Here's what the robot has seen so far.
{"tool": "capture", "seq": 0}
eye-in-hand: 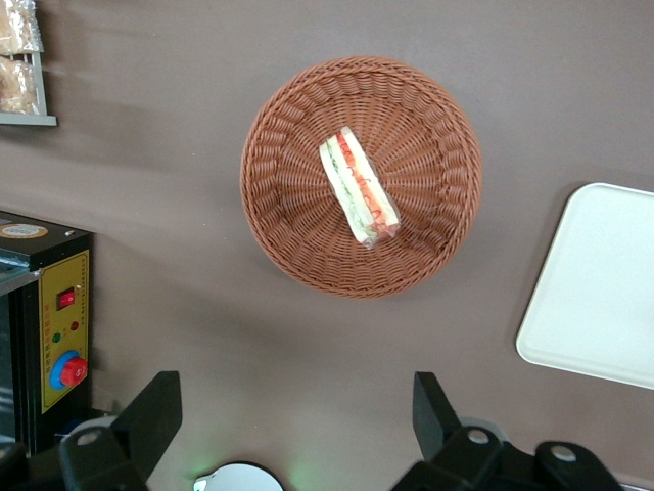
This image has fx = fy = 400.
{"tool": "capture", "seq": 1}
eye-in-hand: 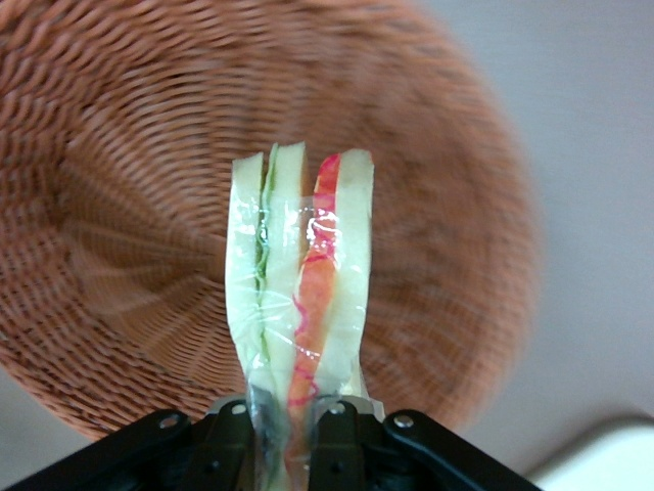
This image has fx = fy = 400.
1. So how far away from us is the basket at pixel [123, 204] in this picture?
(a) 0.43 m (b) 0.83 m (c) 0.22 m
c
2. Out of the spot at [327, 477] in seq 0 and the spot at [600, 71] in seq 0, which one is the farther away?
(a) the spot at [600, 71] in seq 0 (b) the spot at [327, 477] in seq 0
b
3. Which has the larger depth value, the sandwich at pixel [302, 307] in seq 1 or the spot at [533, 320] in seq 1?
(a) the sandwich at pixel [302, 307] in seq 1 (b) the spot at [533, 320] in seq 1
b
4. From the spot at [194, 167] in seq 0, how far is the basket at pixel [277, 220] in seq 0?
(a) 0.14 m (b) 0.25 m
a
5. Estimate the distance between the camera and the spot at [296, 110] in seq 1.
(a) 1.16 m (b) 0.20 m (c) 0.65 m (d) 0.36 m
b
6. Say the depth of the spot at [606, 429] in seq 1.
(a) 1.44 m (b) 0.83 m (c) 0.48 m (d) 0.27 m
d
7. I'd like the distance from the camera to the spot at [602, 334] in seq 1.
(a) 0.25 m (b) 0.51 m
a
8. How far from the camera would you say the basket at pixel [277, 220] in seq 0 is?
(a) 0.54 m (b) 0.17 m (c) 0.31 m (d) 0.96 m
a
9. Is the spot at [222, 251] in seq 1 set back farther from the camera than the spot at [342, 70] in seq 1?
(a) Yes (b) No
a
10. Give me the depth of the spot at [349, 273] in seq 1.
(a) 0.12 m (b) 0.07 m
a
